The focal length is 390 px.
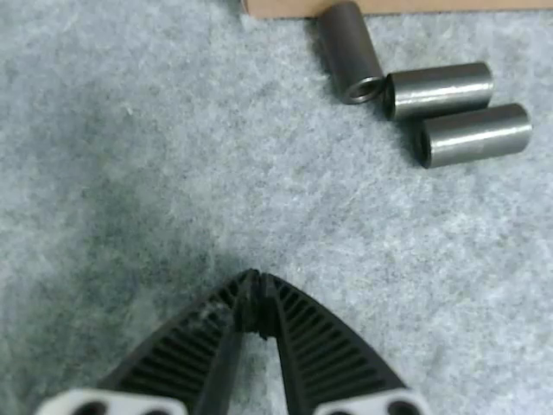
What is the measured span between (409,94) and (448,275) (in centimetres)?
6.4

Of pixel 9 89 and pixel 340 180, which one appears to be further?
pixel 9 89

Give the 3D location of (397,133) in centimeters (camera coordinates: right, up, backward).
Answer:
(4.2, 2.8, -14.7)

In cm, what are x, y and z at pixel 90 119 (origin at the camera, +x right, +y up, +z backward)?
(-8.0, 3.6, -15.9)

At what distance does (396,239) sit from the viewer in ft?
0.450

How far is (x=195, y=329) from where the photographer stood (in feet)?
0.317

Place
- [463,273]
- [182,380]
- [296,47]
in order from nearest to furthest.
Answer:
[182,380] → [463,273] → [296,47]

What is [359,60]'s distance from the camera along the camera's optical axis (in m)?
0.143

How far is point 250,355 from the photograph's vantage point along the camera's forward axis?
133 mm

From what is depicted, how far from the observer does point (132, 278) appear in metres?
0.142

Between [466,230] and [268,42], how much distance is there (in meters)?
0.106

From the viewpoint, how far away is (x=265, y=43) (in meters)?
0.161

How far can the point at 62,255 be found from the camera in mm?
146

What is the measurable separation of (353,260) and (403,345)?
1.25 inches

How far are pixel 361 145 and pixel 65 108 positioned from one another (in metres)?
0.122

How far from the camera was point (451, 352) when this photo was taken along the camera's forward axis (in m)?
0.127

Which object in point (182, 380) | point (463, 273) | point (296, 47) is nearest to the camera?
point (182, 380)

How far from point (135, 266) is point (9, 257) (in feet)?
0.163

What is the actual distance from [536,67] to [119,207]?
16.7cm

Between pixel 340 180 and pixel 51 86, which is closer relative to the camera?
pixel 340 180

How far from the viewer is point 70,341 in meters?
0.138

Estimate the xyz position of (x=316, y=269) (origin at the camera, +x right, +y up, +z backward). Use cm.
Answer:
(1.0, -2.2, -13.7)

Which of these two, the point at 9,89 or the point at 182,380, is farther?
the point at 9,89
